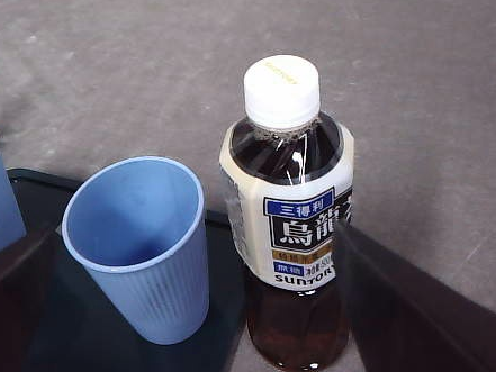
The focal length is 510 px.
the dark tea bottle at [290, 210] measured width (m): 0.056
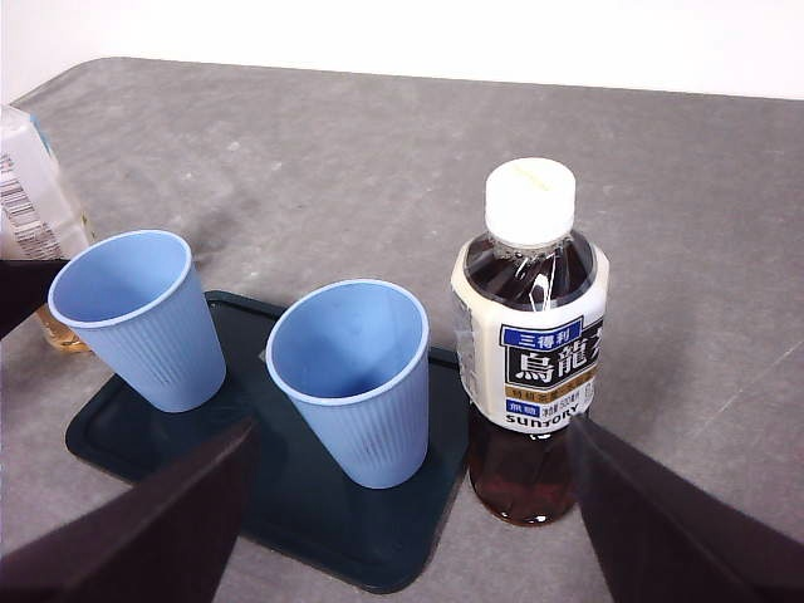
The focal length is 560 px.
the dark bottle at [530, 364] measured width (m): 0.056
